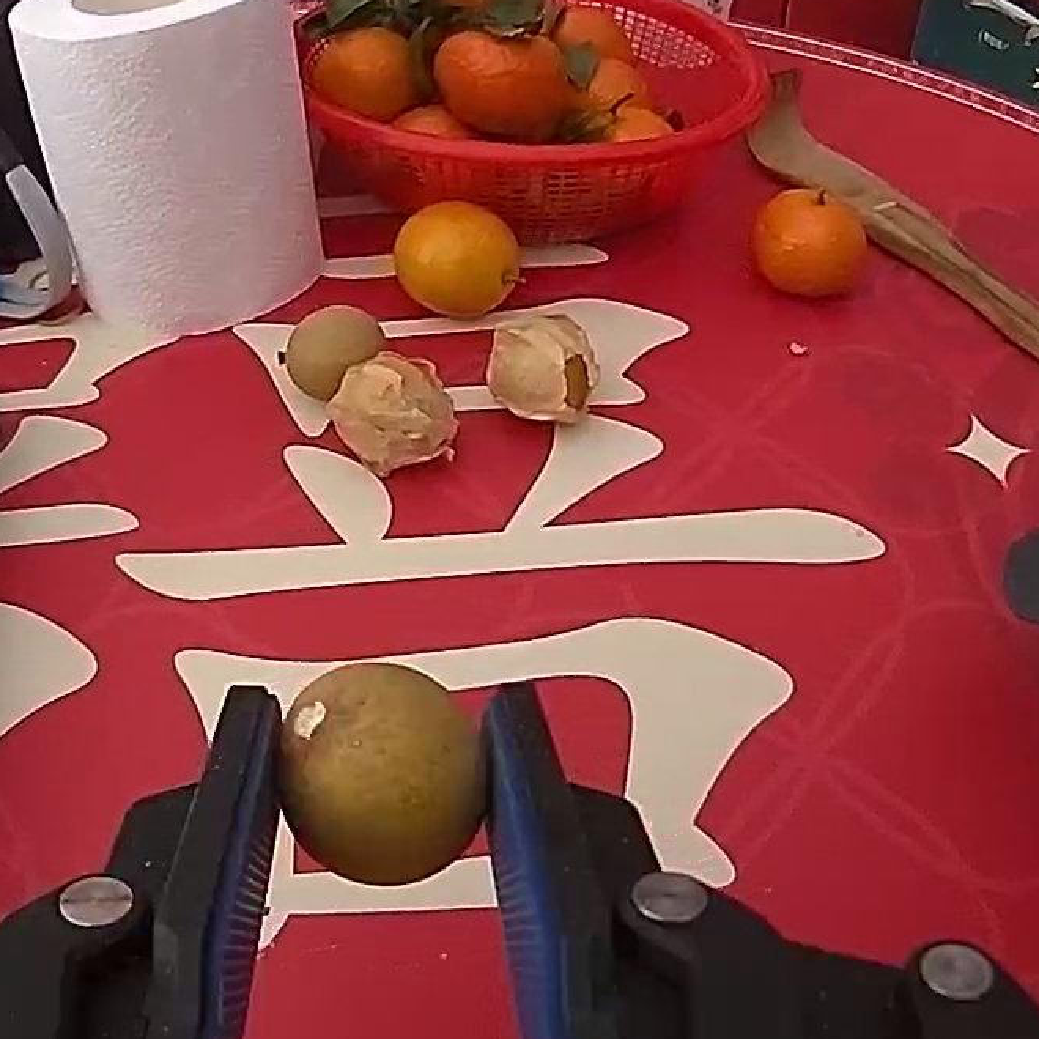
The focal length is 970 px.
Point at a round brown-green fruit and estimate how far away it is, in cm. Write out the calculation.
Position in the image: (378, 751)
Edge pixels: (382, 663), (382, 885)
Size in the image = 885 - 663 = 222 px
True size ≈ 2.7 cm
Depth = focal length * true size / size in the image = 970 * 2.7 / 222 = 11.8 cm
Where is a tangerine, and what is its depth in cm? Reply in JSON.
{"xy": [806, 240], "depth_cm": 27.1}
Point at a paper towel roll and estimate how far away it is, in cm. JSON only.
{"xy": [159, 63], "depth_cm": 22.4}
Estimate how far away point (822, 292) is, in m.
0.279
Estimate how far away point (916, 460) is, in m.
0.240
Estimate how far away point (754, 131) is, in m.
0.340
